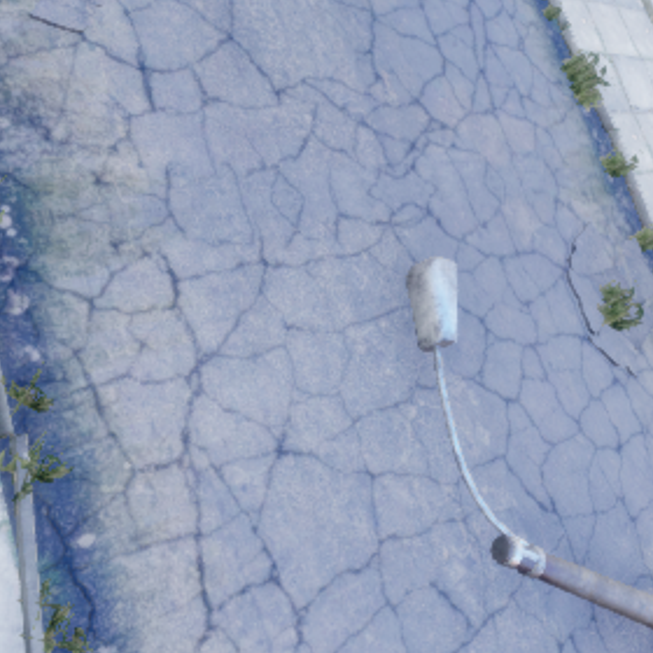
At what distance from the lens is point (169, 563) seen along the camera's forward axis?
5211 millimetres

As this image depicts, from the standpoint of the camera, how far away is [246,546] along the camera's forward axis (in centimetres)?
558

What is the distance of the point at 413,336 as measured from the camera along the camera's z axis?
7.23m

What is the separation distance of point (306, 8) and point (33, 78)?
130 inches

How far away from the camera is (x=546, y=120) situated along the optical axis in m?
9.85

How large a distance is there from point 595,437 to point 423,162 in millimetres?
3553

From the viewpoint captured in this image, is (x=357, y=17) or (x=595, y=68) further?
(x=595, y=68)

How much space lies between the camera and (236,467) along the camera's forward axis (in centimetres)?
572

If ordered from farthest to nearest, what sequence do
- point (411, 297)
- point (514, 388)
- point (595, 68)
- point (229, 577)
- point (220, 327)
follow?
1. point (595, 68)
2. point (514, 388)
3. point (411, 297)
4. point (220, 327)
5. point (229, 577)

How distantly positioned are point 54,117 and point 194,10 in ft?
6.53

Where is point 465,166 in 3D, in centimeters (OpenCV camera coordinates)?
(158, -185, 851)

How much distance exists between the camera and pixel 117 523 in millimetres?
5077

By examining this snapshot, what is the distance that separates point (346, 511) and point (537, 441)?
8.49ft

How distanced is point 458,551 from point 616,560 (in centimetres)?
223

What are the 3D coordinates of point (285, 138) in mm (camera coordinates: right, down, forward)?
(-395, -1810, 6999)

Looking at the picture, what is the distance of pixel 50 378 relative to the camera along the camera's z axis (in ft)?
16.6

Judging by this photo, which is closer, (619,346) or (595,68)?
(619,346)

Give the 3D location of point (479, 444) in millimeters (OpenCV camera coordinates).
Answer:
(1451, 1099, 7314)

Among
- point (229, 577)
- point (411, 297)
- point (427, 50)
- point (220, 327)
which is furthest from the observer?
point (427, 50)

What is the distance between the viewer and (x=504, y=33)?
9909 millimetres

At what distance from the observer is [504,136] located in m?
9.16

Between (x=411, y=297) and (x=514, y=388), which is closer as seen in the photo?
(x=411, y=297)

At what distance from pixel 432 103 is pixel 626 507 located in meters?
4.93
